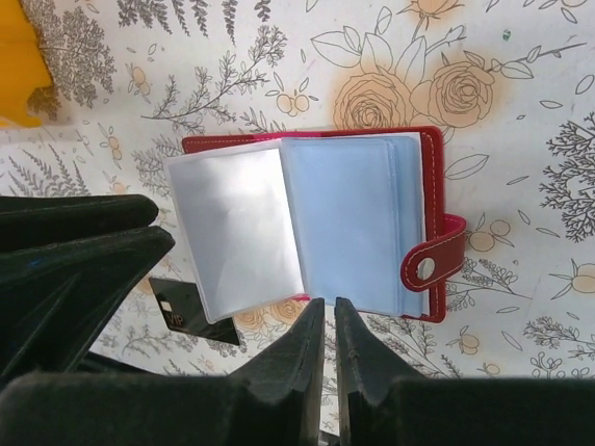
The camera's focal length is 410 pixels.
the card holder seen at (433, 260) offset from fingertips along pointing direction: 0.025 m.
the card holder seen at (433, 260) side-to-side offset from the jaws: 0.042 m to the right.
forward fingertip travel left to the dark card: 0.105 m.
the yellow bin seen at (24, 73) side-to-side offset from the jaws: 0.203 m to the left.
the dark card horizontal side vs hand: Left.
